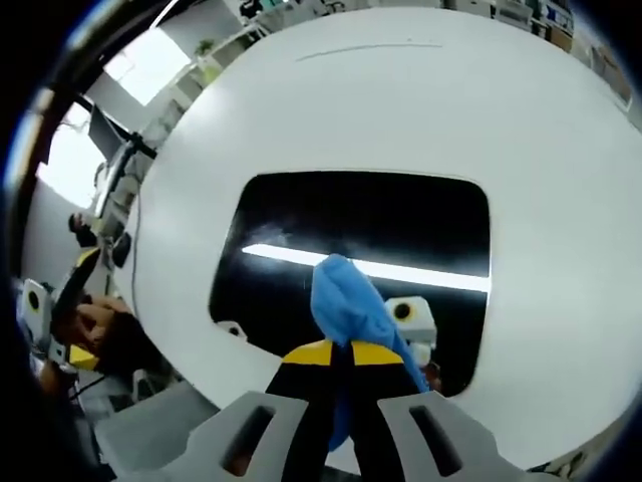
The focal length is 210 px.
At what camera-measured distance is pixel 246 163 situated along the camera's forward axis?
0.23m

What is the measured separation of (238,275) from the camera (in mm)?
178

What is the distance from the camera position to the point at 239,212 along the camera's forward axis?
0.20m

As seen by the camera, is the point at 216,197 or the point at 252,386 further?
the point at 216,197

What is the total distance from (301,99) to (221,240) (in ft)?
0.71

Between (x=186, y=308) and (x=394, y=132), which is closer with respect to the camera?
(x=394, y=132)

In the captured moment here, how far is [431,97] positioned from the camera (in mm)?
177

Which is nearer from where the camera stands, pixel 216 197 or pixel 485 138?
pixel 485 138

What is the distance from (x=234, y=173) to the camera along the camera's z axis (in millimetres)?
235

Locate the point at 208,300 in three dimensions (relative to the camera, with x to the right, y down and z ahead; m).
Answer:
(-0.128, 0.057, 0.187)

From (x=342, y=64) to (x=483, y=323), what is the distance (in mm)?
389

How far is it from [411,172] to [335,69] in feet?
0.82

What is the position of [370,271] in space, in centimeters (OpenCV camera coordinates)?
(2.6, 1.7, 14.1)

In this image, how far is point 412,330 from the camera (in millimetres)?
114

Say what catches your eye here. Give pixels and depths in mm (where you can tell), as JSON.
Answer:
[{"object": "ceiling light strip", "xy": [401, 269], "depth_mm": 134}, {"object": "blue cleaning cloth", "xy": [346, 301], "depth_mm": 112}, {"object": "dark rectangular mirror", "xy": [361, 231]}]

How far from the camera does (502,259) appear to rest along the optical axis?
116 mm

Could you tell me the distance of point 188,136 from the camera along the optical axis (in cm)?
37.1

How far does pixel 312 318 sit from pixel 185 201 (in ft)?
0.89
